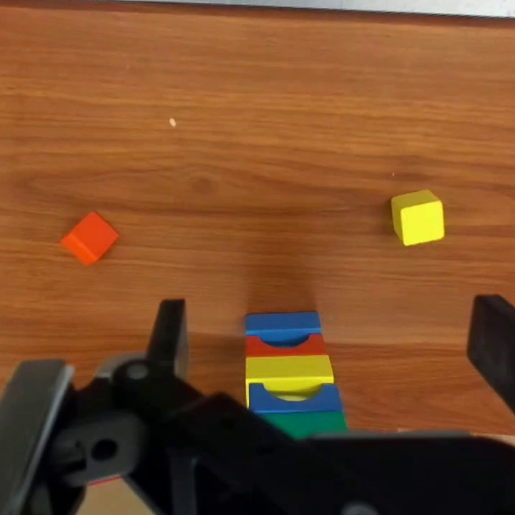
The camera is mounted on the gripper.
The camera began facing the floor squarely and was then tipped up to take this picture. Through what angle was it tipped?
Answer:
23 degrees
